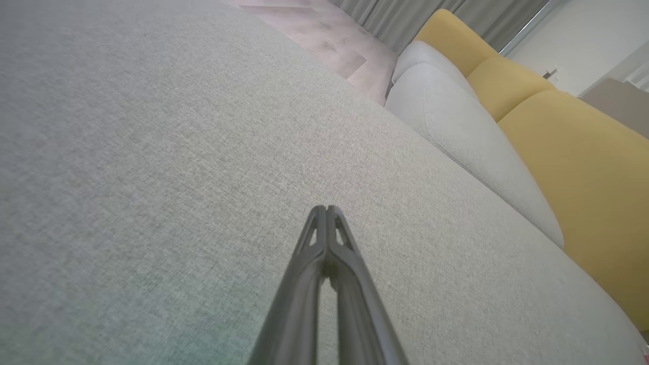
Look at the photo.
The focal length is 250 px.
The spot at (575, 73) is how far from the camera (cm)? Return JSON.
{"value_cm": 152.9}
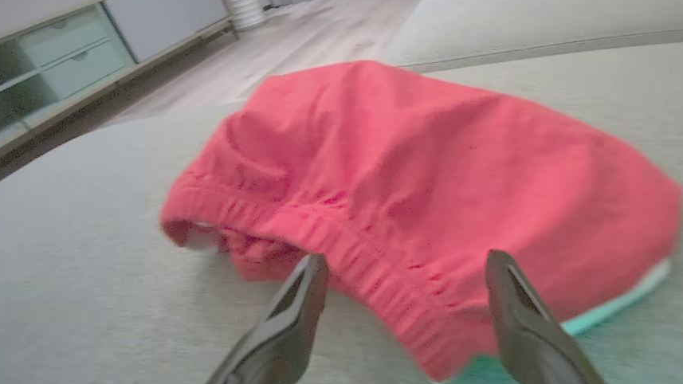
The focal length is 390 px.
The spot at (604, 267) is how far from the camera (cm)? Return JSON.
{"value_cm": 12.3}
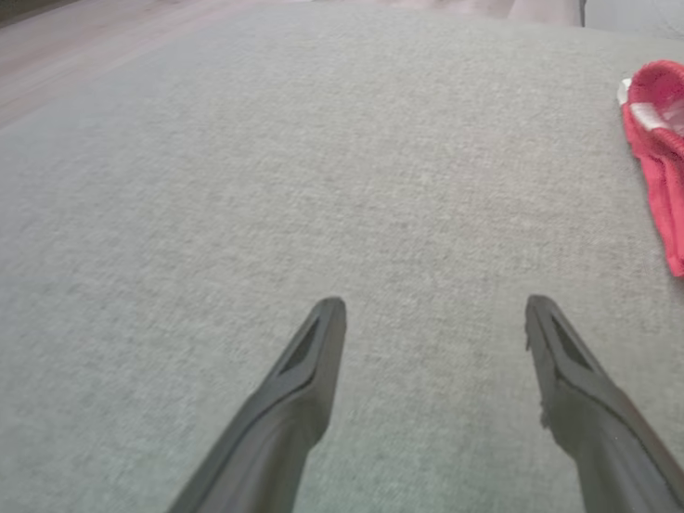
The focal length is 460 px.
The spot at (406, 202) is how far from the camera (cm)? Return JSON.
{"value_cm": 18.9}
